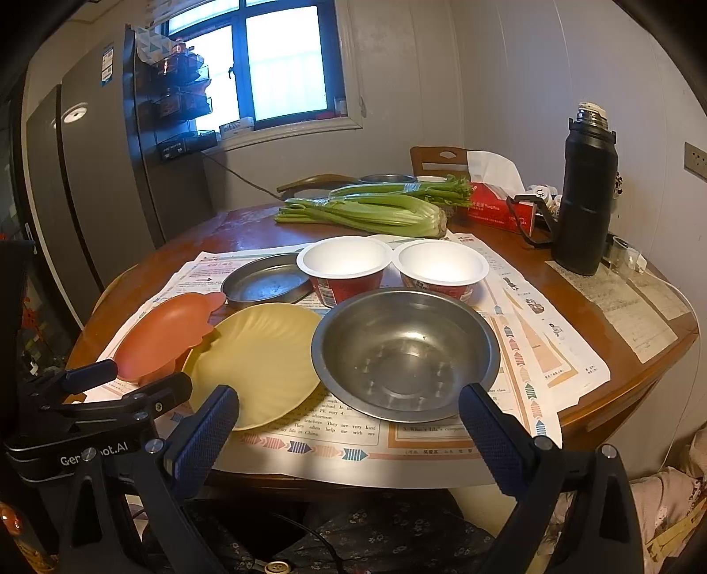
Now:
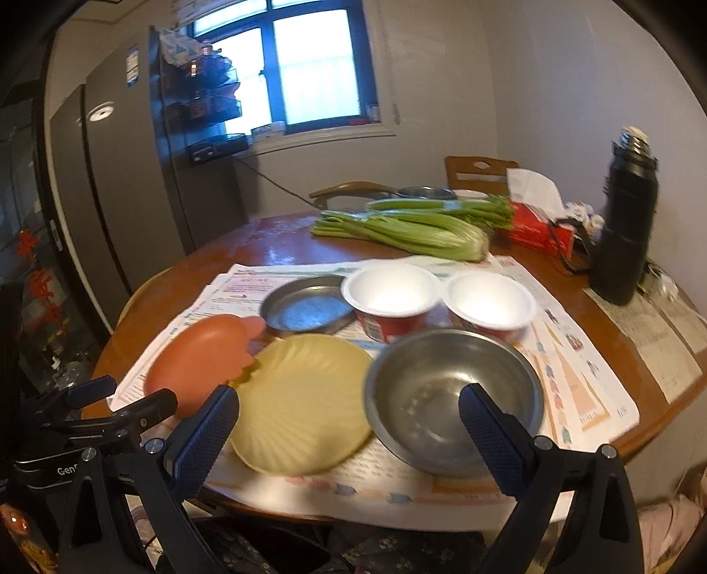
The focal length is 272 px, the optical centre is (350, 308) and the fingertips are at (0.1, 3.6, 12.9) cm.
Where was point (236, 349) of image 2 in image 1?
[198, 323]
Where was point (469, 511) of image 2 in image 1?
[431, 467]
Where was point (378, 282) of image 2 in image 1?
[331, 251]
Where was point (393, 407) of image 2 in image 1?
[345, 366]
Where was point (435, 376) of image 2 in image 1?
[389, 336]
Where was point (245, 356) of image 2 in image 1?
[206, 327]
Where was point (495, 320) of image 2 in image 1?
[446, 278]
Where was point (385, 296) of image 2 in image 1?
[337, 262]
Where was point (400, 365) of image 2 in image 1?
[350, 325]
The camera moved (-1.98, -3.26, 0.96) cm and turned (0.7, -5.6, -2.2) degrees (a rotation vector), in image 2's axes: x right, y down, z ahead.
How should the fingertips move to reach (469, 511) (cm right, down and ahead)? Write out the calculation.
Same point in image 1: (431, 467)
Lens distortion: too large to triangulate
Depth by eye ~ 14.0 cm
Right of the camera ~ 8.6 cm
Down from the camera ~ 14.6 cm
Offset = (right, down, depth) - fingertips = (8.6, 14.6, 14.0) - (0.1, 3.6, 12.9) = (8.5, 11.0, 1.1) cm
Would closing now pinch that exact spot? no
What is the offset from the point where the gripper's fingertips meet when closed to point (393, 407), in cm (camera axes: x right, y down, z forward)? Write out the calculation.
Same point in image 1: (345, 366)
Lens distortion: too large to triangulate
Depth by eye ~ 21.3 cm
Right of the camera ~ 3.5 cm
Down from the camera ~ 8.2 cm
Offset = (right, down, depth) - fingertips = (3.5, 8.2, 21.3) - (0.1, 3.6, 12.9) = (3.4, 4.6, 8.4) cm
Would closing now pinch that exact spot? no
